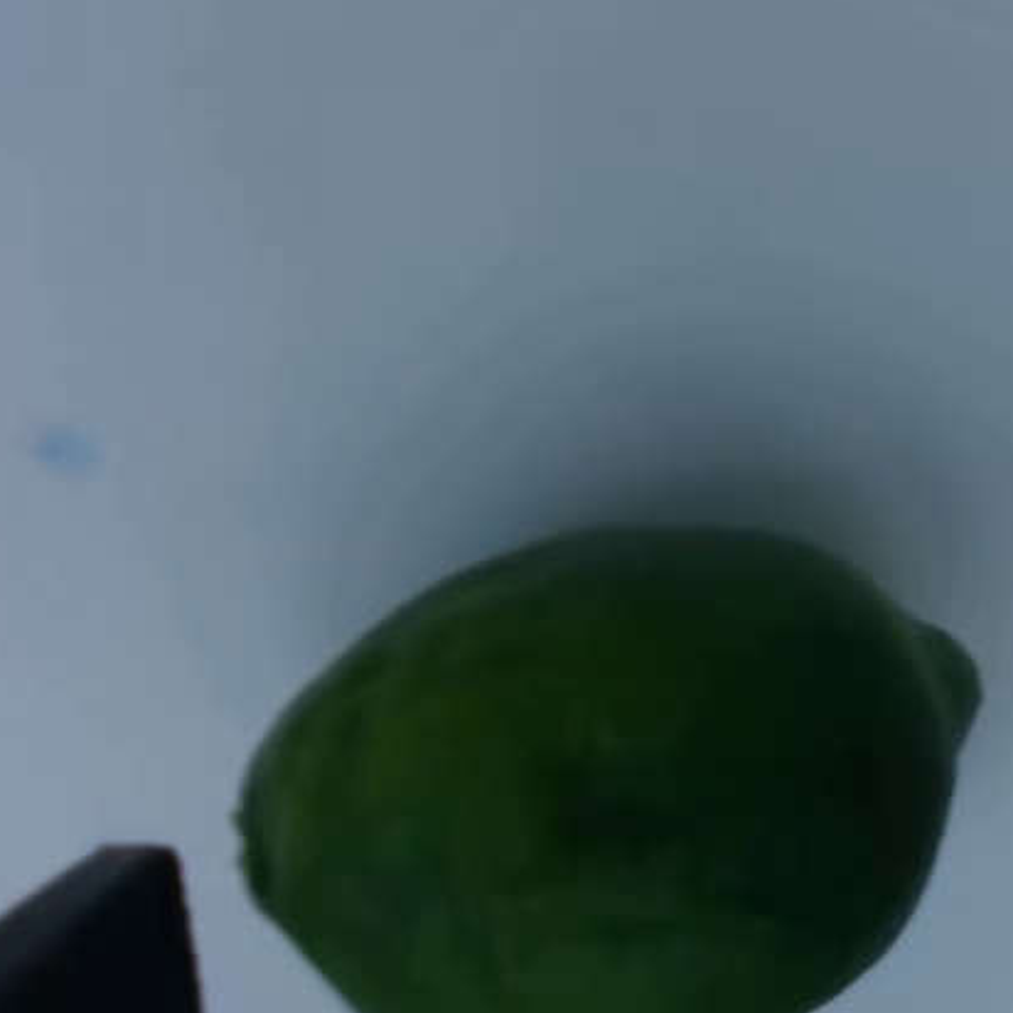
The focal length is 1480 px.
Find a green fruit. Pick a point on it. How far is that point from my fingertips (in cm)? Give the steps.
Where the fingertips would meet: at (769, 912), depth ≈ 12.0 cm
Green fruit: at (606, 795), depth ≈ 16.0 cm
Forward = object depth - fingertip depth = 16.0 - 12.0 = 4.0 cm
Right of the fingertips ≈ -1.6 cm
Down from the fingertips ≈ -0.2 cm
Total distance = √(forward² + right² + down²) = √(4.0² + (-1.6)² + (-0.2)²) = 4.3 cm
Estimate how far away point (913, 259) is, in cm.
20.7
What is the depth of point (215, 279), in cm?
20.5
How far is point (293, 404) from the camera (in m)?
0.208
